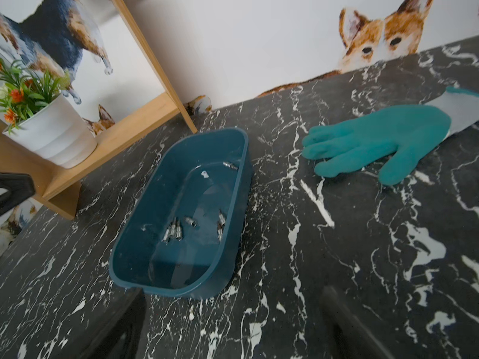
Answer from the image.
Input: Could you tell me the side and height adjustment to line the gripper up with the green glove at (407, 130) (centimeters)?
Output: right: 22.4, up: 2.7
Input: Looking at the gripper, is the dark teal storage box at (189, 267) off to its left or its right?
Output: left
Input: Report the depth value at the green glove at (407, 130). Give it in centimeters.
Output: 26.1
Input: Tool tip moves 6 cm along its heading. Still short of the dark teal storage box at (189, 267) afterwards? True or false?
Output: true
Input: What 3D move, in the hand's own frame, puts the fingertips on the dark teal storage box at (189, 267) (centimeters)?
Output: left: 6.4, down: 13.8, forward: 13.9
